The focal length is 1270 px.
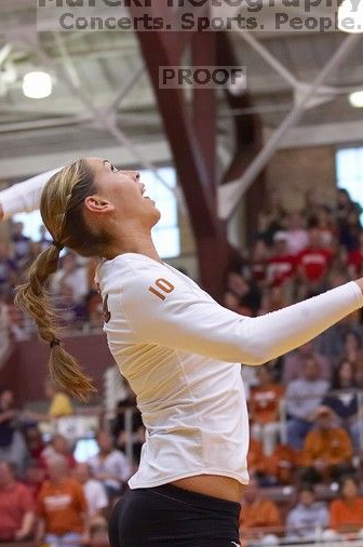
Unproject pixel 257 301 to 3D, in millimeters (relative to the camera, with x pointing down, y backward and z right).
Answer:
(327, -15008, 904)

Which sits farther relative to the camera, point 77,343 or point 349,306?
point 77,343

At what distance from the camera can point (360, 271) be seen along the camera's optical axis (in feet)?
49.4

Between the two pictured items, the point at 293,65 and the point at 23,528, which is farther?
the point at 293,65

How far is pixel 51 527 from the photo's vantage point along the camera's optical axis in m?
11.2

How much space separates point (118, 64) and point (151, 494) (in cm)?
1545

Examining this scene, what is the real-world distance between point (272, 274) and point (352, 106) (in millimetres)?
3967

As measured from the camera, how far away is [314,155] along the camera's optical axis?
1899 centimetres

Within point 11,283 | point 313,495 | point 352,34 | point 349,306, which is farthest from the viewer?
point 11,283

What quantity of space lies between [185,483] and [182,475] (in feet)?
0.07

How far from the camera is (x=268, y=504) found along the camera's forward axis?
10695 millimetres

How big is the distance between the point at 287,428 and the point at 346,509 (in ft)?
5.53

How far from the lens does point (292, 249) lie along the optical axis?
53.2 feet

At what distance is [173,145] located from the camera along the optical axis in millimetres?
13940

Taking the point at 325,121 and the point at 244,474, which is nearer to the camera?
the point at 244,474

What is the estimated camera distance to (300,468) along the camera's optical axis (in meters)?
11.4

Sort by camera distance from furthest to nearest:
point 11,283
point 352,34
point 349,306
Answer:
point 11,283 > point 352,34 > point 349,306

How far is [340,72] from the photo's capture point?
18.0 metres

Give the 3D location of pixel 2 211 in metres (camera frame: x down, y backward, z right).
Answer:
(-0.17, -3.37, -0.47)

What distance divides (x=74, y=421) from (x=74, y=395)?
10.1m

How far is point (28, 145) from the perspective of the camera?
20.0m

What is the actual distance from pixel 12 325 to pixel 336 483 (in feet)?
24.2

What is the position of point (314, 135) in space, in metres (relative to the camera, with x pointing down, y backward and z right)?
(-2.06, -18.90, 2.00)
